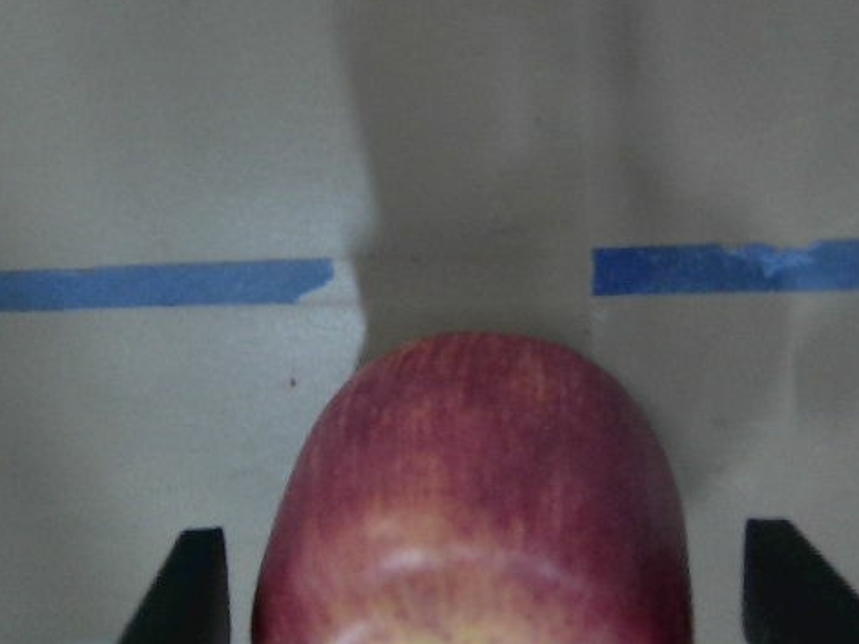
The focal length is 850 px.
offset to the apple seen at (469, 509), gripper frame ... 0 cm to the left, then 2 cm up, then 4 cm back
